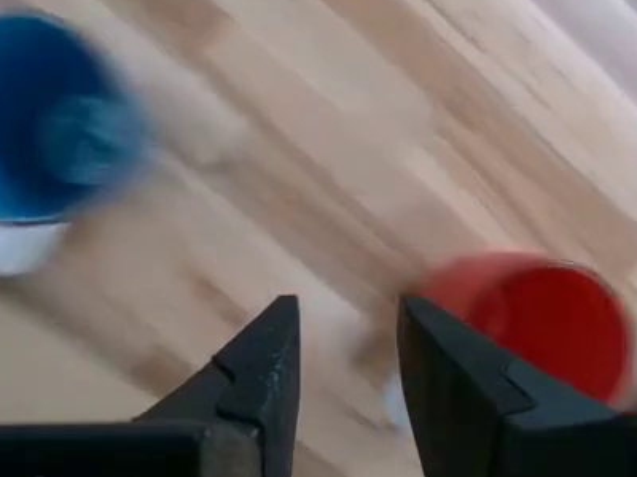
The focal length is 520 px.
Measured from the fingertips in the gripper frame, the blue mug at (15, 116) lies 0.16 m left, 0.02 m up and 0.17 m forward.
